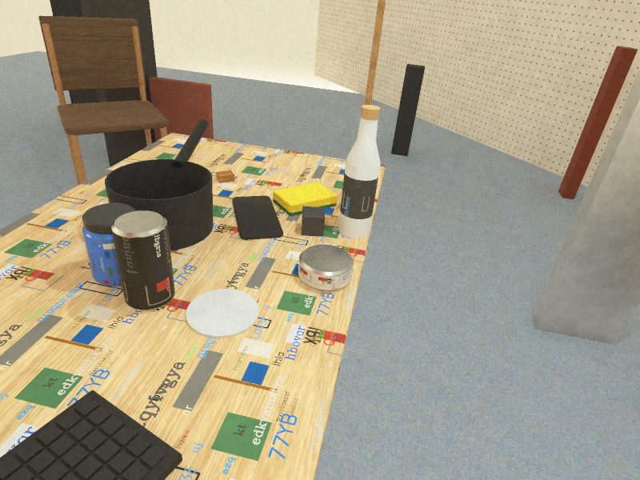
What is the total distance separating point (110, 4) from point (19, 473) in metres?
2.61

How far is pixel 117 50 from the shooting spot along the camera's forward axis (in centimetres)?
214.1

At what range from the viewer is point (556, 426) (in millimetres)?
1311

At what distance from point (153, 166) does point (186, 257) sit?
0.21 meters

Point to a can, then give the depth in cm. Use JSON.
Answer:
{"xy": [326, 267], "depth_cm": 64.7}

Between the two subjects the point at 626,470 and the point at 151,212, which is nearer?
the point at 151,212

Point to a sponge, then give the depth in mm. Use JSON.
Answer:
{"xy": [304, 198], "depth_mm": 867}

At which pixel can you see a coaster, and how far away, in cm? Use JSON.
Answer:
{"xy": [222, 313], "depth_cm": 58.9}

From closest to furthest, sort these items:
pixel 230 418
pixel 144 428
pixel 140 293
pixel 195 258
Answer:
pixel 144 428, pixel 230 418, pixel 140 293, pixel 195 258

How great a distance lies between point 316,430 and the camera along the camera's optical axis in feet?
1.49

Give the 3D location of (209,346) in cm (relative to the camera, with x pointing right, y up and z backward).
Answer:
(-13.8, -13.2, -54.1)

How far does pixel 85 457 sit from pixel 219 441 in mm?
119

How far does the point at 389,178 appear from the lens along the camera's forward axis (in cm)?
288.4

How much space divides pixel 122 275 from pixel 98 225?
0.08 metres

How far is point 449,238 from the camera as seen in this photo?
2252 millimetres

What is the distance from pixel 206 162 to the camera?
41.35 inches

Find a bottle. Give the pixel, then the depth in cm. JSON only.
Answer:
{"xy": [361, 178], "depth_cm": 73.6}

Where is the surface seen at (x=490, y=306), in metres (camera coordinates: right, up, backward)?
(0.706, -0.273, -1.790)

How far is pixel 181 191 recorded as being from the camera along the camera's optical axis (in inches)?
32.62

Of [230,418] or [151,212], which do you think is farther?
[151,212]

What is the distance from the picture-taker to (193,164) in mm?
793
